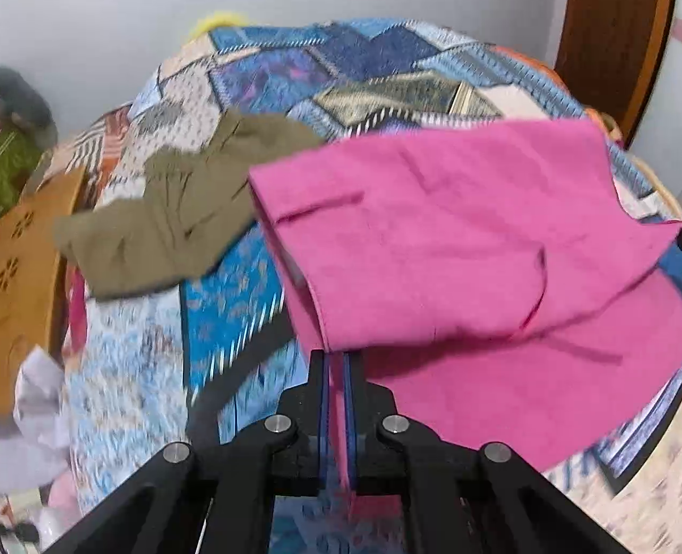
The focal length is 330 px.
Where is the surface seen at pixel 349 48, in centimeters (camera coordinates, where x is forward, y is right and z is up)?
(54.0, 2.0, 45.6)

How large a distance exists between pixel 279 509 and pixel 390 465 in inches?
3.80

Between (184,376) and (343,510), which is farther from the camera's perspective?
(184,376)

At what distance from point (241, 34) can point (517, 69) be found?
55.7 cm

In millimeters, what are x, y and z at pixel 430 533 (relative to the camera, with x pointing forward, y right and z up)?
(45, 17, -47)

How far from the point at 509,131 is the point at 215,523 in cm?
30.3

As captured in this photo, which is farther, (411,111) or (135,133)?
(135,133)

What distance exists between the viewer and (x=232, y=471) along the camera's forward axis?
0.196 ft

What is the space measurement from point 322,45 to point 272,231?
59.3cm

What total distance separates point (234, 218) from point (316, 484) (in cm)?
29.2

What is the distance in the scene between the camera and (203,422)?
0.206 m

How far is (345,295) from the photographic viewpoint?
13.5cm

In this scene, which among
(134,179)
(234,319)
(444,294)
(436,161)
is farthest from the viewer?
(134,179)

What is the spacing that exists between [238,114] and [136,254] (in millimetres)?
233

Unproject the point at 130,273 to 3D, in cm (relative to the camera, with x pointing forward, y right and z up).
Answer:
(28.7, -21.6, 0.4)

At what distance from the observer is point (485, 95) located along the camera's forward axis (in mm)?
391

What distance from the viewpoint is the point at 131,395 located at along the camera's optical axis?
0.699 feet

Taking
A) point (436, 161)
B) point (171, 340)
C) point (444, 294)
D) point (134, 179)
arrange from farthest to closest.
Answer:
point (134, 179), point (171, 340), point (436, 161), point (444, 294)

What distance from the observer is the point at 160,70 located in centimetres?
52.3

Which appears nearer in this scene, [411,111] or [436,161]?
[436,161]

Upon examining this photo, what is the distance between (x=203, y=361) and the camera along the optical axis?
0.241 m

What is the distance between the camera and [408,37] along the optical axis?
503 mm

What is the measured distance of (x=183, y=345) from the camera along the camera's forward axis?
0.261 metres
